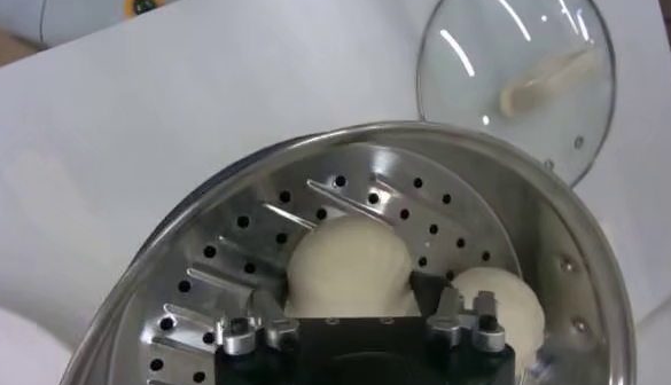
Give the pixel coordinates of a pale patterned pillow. not in view
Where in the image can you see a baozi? (348,259)
